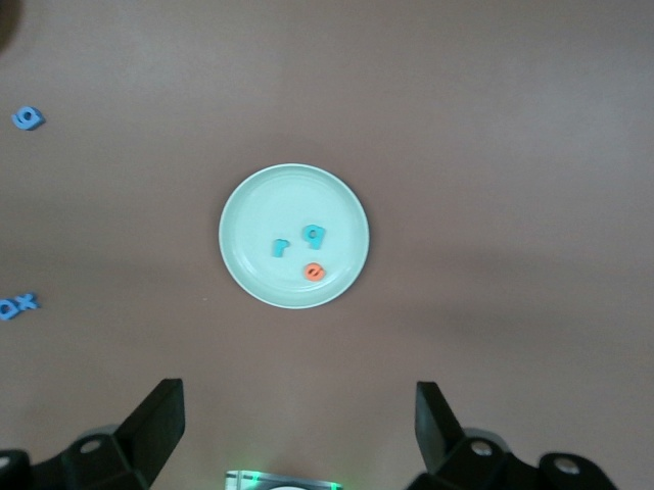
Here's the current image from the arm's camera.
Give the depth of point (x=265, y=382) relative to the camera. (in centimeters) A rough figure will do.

61 cm from the camera.

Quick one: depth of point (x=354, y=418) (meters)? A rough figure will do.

Roughly 0.62 m from the viewpoint.

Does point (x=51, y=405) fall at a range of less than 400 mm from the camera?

no

